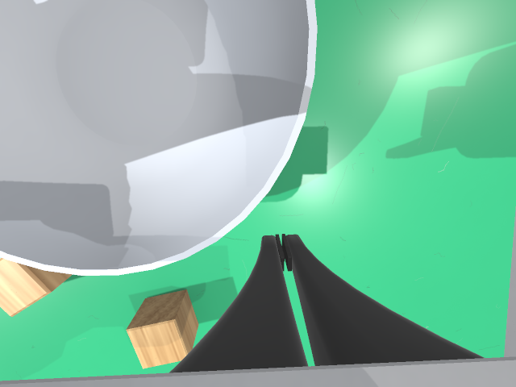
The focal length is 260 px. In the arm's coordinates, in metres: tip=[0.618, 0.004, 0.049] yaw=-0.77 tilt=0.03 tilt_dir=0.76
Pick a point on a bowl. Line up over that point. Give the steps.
Bowl: pixel (143, 124)
Where the gripper would land: (268, 194)
Gap right in the image ≈ -0.071 m
Gap up in the image ≈ 0.045 m
Image right, in the arm's axes = (cos(yaw), sin(yaw)) = (cos(-0.77), sin(-0.77)) = (0.718, -0.696)
Image up, in the arm's axes = (-sin(yaw), cos(yaw)) = (0.696, 0.718)
Move = gap right * image right + gap up * image up = -0.071 * (0.718, -0.696) + 0.045 * (0.696, 0.718) = (-0.020, 0.082) m
Target = tip + move = (0.618, 0.004) + (-0.020, 0.082) = (0.598, 0.086) m
Length of the move = sqrt((-0.020)^2 + 0.082^2) = 0.084 m
Lined up before the move (within 0.02 m)? 0.084 >= 0.02, so no
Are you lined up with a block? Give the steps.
Block: pixel (164, 329)
Where the gripper would land: (268, 194)
Gap right in the image ≈ -0.065 m
Gap up in the image ≈ -0.072 m
Image right, in the arm's axes = (cos(yaw), sin(yaw)) = (cos(-0.77), sin(-0.77)) = (0.718, -0.696)
Image up, in the arm's axes = (-sin(yaw), cos(yaw)) = (0.696, 0.718)
Move = gap right * image right + gap up * image up = -0.065 * (0.718, -0.696) + (-0.072) * (0.696, 0.718) = (-0.097, -0.006) m
Target = tip + move = (0.618, 0.004) + (-0.097, -0.006) = (0.521, -0.002) m
Length of the move = sqrt((-0.097)^2 + (-0.006)^2) = 0.097 m
Lined up (within 0.02 m)? 0.097 >= 0.02, so no
